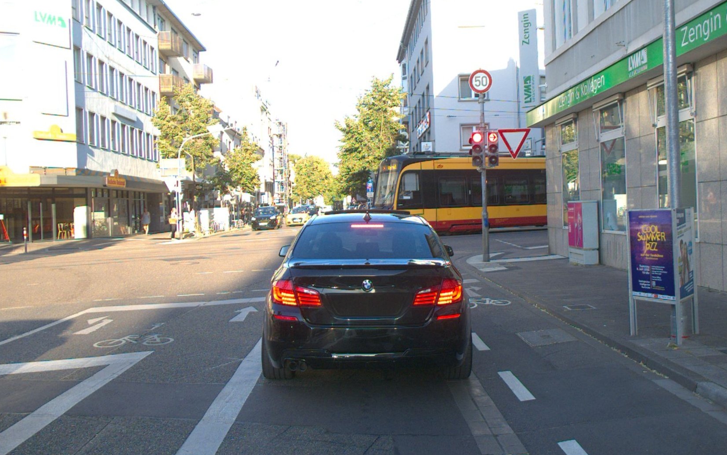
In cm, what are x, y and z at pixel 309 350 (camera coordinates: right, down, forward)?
(-41, 90, 551)

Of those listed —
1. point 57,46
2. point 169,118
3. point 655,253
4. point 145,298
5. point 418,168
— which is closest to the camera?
point 655,253

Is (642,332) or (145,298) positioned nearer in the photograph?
(642,332)

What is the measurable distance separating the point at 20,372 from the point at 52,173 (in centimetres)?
3135

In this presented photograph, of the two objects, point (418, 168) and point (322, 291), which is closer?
point (322, 291)

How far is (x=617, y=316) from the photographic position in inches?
339

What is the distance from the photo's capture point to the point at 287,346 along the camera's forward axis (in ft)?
18.0

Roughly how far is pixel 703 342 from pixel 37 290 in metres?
12.4

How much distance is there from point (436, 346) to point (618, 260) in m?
9.60

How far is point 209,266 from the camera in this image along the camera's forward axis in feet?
61.2

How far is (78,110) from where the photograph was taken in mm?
37912

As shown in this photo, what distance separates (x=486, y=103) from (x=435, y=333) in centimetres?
4255

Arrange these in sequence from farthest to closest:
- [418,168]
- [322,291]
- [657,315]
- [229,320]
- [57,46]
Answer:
1. [57,46]
2. [418,168]
3. [229,320]
4. [657,315]
5. [322,291]

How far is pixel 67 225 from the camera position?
4002cm

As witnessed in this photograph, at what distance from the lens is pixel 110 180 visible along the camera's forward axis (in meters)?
36.9

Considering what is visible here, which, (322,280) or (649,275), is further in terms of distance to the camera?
(649,275)

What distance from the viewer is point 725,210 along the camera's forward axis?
9963 mm

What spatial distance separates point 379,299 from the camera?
569 centimetres

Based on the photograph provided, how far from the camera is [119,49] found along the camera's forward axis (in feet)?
147

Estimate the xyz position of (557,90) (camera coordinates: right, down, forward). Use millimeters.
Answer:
(4931, -3314, 17824)

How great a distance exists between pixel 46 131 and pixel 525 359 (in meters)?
33.6

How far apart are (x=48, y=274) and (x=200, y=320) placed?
9517mm

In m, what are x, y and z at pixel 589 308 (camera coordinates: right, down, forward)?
(2.97, 1.01, 9.27)
